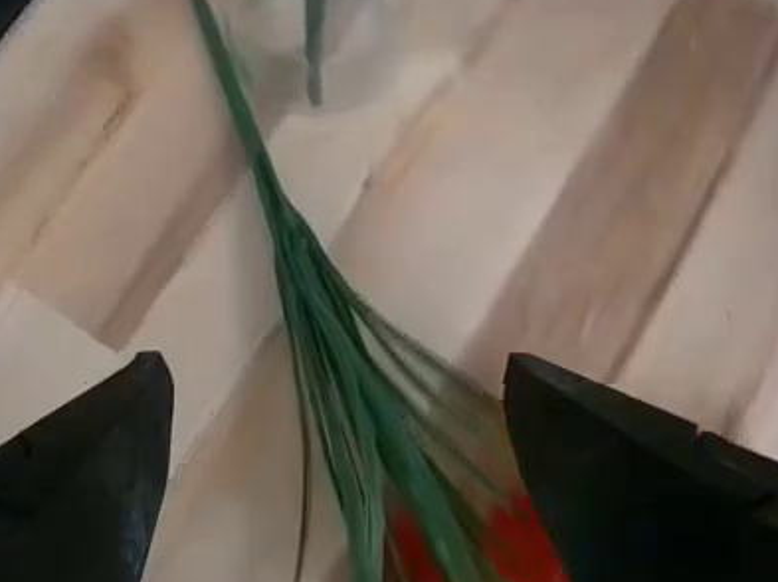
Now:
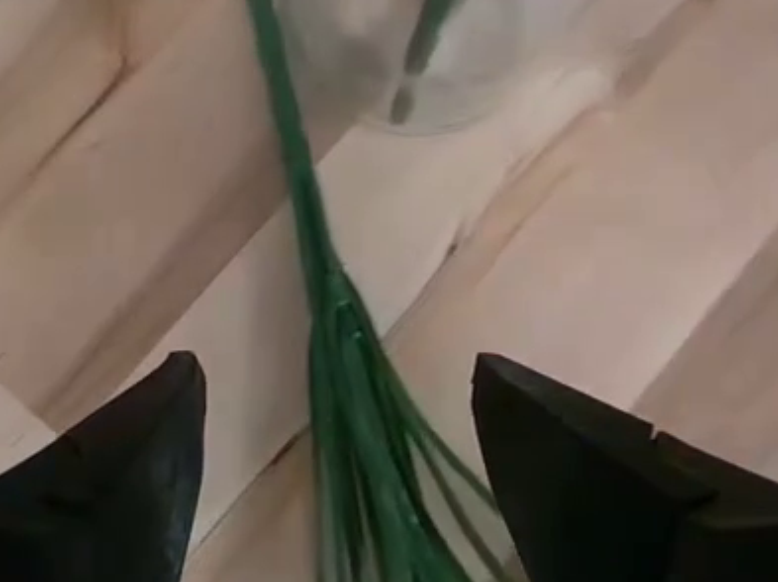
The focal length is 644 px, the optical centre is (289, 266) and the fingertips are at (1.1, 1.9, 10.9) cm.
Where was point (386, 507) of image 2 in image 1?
[347, 372]
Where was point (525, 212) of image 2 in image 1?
[413, 155]
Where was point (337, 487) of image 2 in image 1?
[309, 356]
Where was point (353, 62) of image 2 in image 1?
[279, 71]
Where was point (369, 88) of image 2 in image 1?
[293, 85]
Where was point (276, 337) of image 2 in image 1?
[250, 262]
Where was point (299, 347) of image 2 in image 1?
[268, 265]
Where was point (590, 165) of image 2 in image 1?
[453, 117]
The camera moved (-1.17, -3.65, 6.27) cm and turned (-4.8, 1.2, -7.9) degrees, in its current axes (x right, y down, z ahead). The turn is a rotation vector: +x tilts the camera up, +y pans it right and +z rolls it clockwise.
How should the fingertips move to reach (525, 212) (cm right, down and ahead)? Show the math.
In image 1: (413, 155)
Lens distortion: small
Without the rotation = (413, 155) rotated by (4.8, -1.2, 7.9) degrees = (419, 117)
Shift in x = 419 - 525 = -106 px
Pixels from centre = 419 - 289 = 130 px
Depth = (focal length × move right - pixels from centre × move ahead) / shift = (644 × (-1.17) - 130 × 6.27) / (-106) = (-753.48 - 815.1) / (-106) = -1568.58 / (-106) = 14.8 cm
Right of the camera = (x - centre x) × depth / focal length = (525 - 289) × 14.8 / 644 = 5.4 cm
Down from the camera = (y - centre y) × depth / focal length = (212 - 266) × 14.8 / 644 = -1.2 cm
From the fingertips = (right, down, depth) - fingertips = (5.4, -1.2, 14.8) - (1.1, 1.9, 10.9) = (4.3, -3.1, 3.9) cm
Between the fingers? no
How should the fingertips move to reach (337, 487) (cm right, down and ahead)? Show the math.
In image 1: (309, 356)
Lens distortion: small
Without the rotation = (309, 356) rotated by (4.8, -1.2, 7.9) degrees = (287, 303)
Shift in y = 303 - 487 = -184 px
Pixels from centre = 303 - 266 = 37 px
Depth = (focal length × move down - pixels from centre × move ahead) / shift = (644 × (-3.65) - 37 × 6.27) / (-184) = (-2350.6 - 231.99) / (-184) = -2582.59 / (-184) = 14.0 cm
Right of the camera = (x - centre x) × depth / focal length = (337 - 289) × 14.0 / 644 = 1.0 cm
Down from the camera = (y - centre y) × depth / focal length = (487 - 266) × 14.0 / 644 = 4.8 cm
From the fingertips = (right, down, depth) - fingertips = (1.0, 4.8, 14.0) - (1.1, 1.9, 10.9) = (-0.1, 2.9, 3.1) cm
Between the fingers? no
